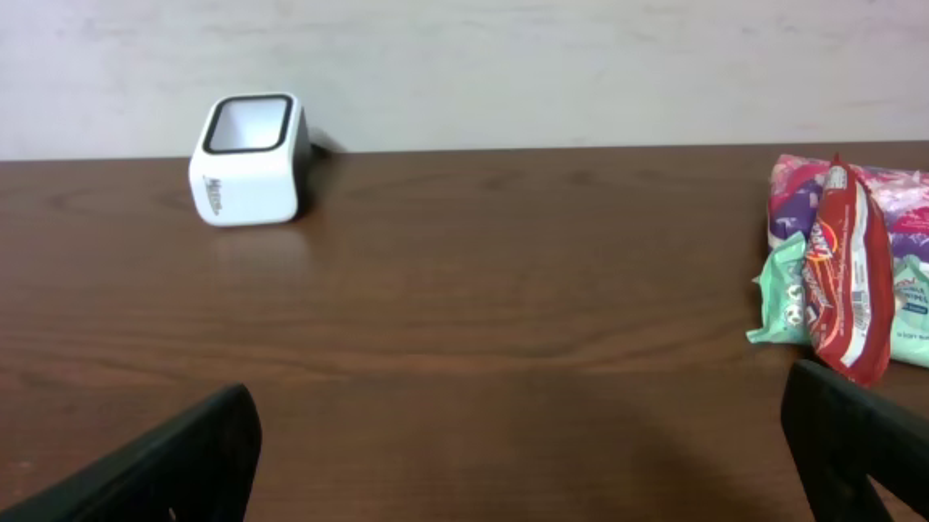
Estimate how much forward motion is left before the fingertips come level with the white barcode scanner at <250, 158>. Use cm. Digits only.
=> 35.6
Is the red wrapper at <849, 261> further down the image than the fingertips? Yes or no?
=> No.
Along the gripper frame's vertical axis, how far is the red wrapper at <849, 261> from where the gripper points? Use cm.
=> down 7.3
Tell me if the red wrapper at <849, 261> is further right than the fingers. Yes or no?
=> Yes.
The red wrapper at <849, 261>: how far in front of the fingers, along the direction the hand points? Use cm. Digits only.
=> 20.1
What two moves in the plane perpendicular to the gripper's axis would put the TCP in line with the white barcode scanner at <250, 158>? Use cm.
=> left 22.1 / down 5.8
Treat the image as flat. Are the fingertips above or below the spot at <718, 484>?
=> Above.
